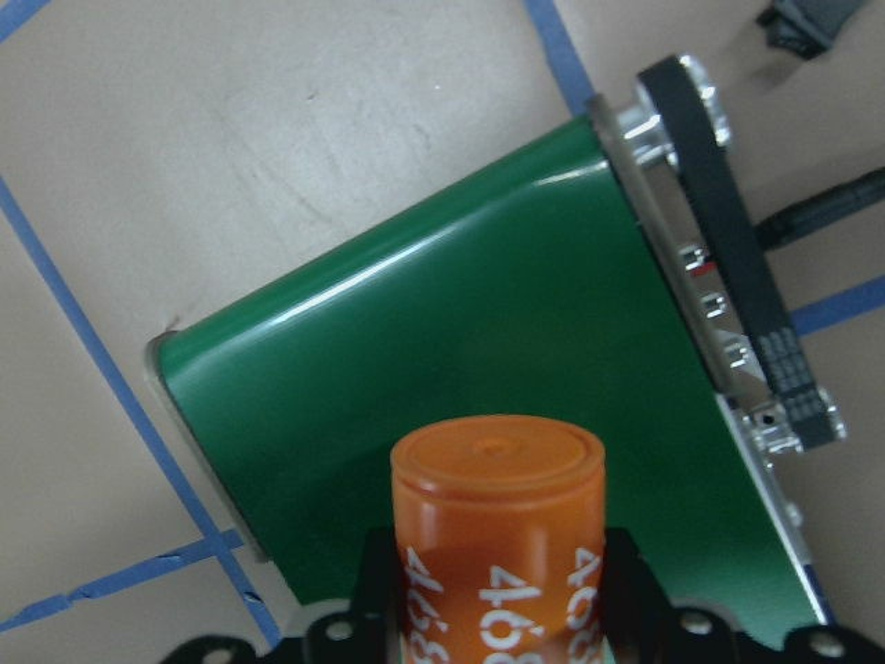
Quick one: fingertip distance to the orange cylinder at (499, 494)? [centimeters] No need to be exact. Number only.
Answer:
5
